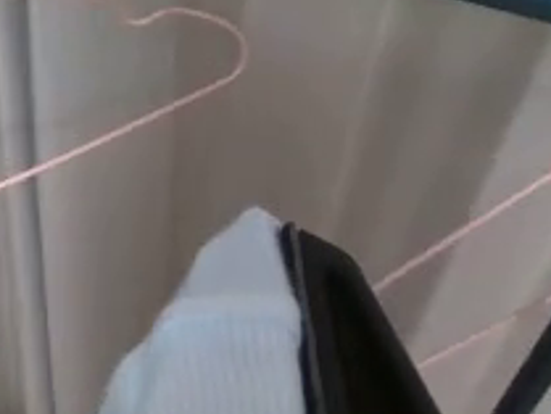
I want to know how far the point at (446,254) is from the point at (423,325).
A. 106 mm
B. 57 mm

A.

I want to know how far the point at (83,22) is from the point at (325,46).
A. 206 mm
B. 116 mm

A.

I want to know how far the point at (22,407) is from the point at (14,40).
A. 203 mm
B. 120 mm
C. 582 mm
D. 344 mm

C.

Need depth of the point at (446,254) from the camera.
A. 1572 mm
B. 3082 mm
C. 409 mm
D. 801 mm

D.

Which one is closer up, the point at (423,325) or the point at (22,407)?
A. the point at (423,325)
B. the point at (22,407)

A.

